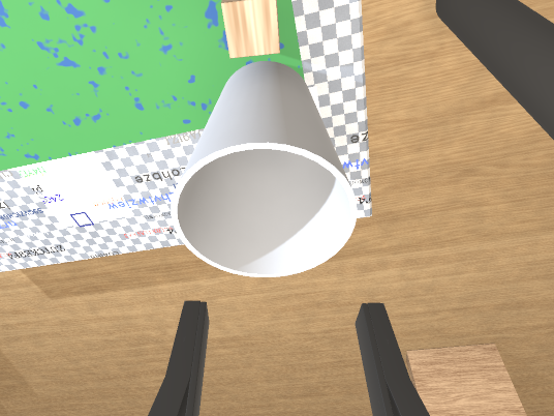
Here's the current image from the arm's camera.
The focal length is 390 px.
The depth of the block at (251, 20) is 21 cm.
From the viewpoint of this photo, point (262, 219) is 24 cm away.
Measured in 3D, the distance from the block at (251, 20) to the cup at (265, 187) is 10 cm.
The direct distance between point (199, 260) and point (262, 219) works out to 111 cm.
